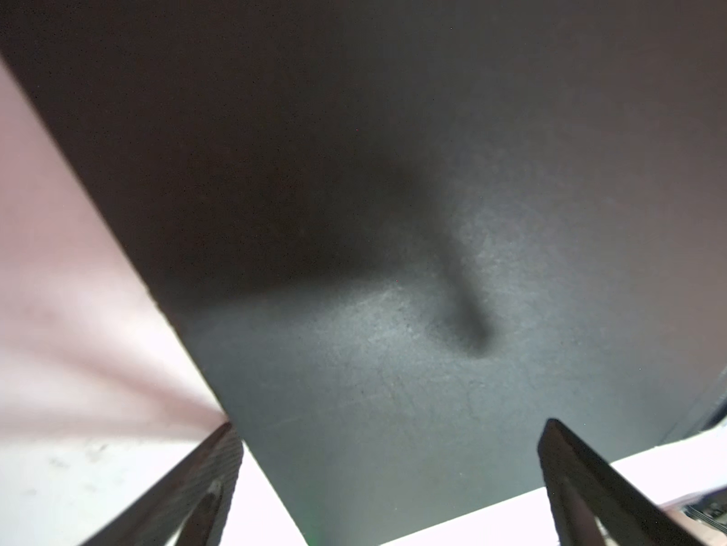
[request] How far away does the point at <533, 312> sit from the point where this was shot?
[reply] 0.092 m
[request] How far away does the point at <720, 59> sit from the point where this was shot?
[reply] 0.061 m
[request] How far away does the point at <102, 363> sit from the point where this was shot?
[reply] 0.073 m
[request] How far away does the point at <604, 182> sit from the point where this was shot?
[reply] 0.072 m
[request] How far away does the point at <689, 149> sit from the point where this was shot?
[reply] 0.071 m
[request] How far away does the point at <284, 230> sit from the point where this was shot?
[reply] 0.064 m
